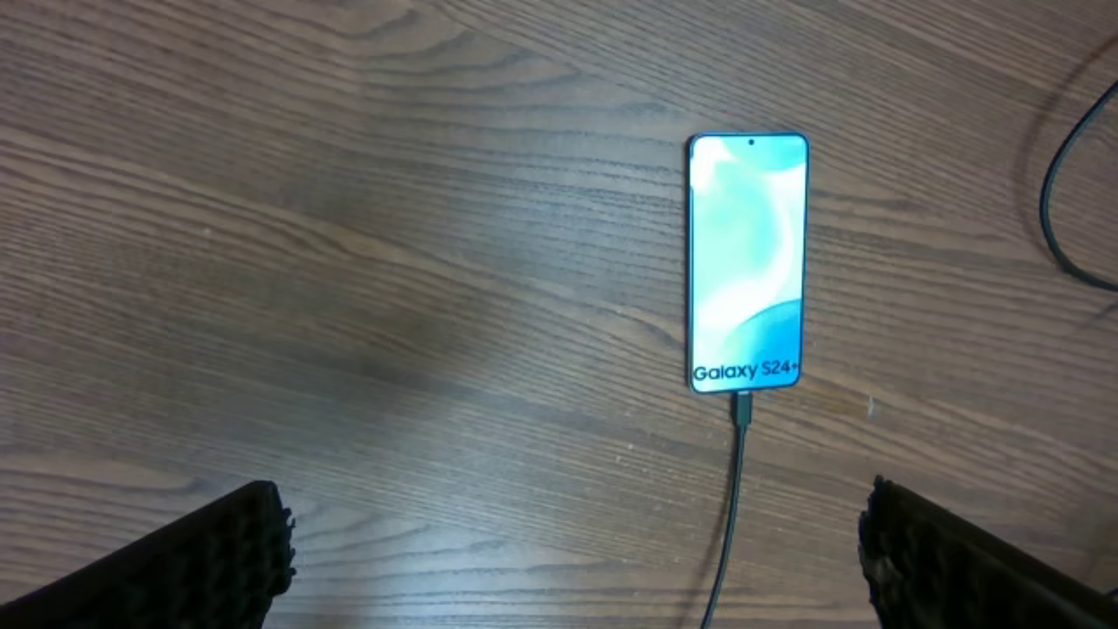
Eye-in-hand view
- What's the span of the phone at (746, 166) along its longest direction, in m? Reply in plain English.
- Approximately 0.157 m.
